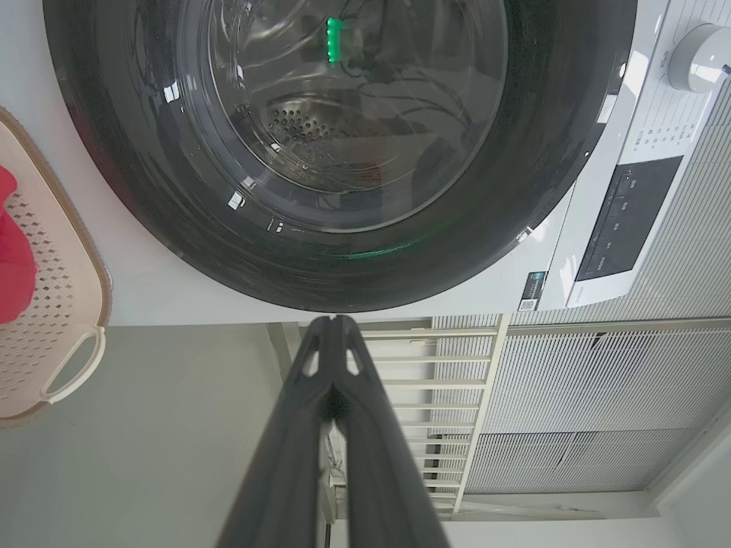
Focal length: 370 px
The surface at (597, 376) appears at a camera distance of 195.1 centimeters.
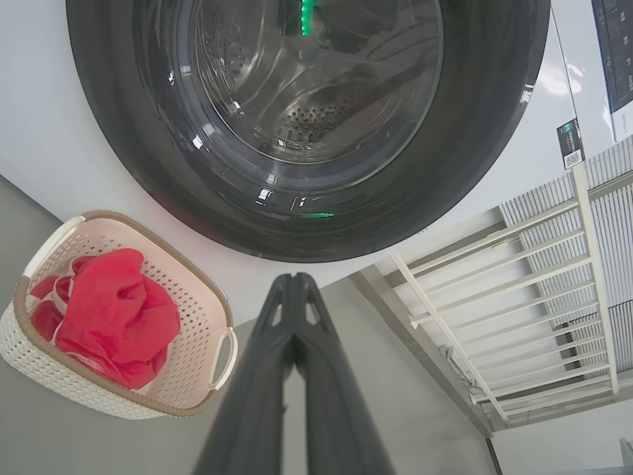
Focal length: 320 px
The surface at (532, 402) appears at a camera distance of 216.8 centimeters.
